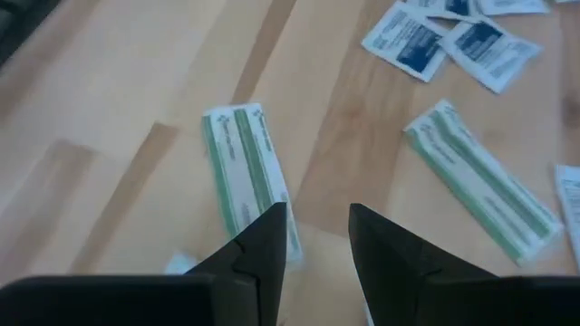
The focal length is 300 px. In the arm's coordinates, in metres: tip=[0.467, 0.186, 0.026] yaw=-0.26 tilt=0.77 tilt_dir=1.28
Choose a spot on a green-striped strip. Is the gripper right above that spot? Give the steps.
Green-striped strip: pixel (459, 191)
Where the gripper would land: (312, 232)
Gap right in the image ≈ 0.075 m
Gap up in the image ≈ 0.021 m
Image right, in the arm's axes = (cos(yaw), sin(yaw)) = (cos(-0.26), sin(-0.26)) = (0.966, -0.257)
Image up, in the arm's axes = (-sin(yaw), cos(yaw)) = (0.257, 0.966)
Move = gap right × image right + gap up × image up = 0.075 × (0.966, -0.257) + 0.021 × (0.257, 0.966) = (0.078, 0.001) m
Target = tip + move = (0.467, 0.186) + (0.078, 0.001) = (0.545, 0.187) m
Length of the move = √(0.078² + 0.001²) = 0.078 m
Lined up (within 0.02 m)? 0.078 ≥ 0.02, so no
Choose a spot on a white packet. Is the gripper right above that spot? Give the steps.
White packet: pixel (403, 37)
Where the gripper would land: (312, 232)
Gap right in the image ≈ 0.060 m
Gap up in the image ≈ 0.120 m
Image right, in the arm's axes = (cos(yaw), sin(yaw)) = (cos(-0.26), sin(-0.26)) = (0.966, -0.257)
Image up, in the arm's axes = (-sin(yaw), cos(yaw)) = (0.257, 0.966)
Move = gap right × image right + gap up × image up = 0.060 × (0.966, -0.257) + 0.120 × (0.257, 0.966) = (0.089, 0.100) m
Target = tip + move = (0.467, 0.186) + (0.089, 0.100) = (0.556, 0.286) m
Length of the move = √(0.089² + 0.100²) = 0.134 m
Lined up (within 0.02 m)? 0.134 ≥ 0.02, so no
